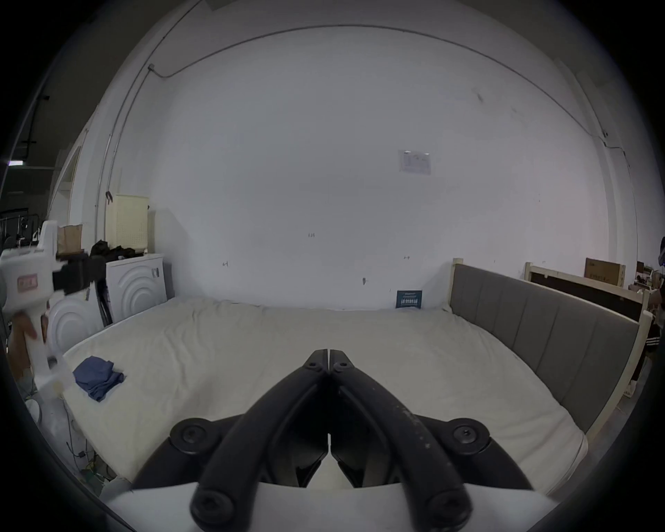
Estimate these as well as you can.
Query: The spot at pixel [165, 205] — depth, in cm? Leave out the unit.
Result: 126.9
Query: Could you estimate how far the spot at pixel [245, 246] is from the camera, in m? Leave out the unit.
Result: 1.258
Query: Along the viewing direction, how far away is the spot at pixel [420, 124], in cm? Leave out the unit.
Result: 105.5
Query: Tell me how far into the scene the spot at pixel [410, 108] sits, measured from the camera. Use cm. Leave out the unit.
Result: 103.9
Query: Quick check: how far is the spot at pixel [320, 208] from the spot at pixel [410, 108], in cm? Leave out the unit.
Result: 100.3
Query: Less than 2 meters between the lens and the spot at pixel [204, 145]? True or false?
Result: true
